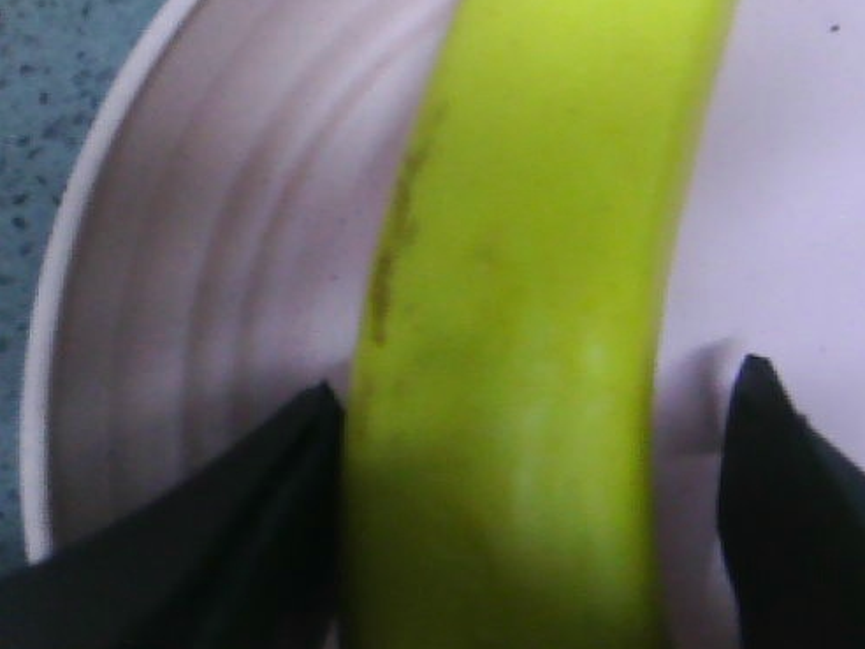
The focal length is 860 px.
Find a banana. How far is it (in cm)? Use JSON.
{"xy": [501, 588], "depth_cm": 9.2}
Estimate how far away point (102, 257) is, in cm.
11.2
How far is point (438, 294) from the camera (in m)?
0.10
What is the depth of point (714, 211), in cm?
14.4
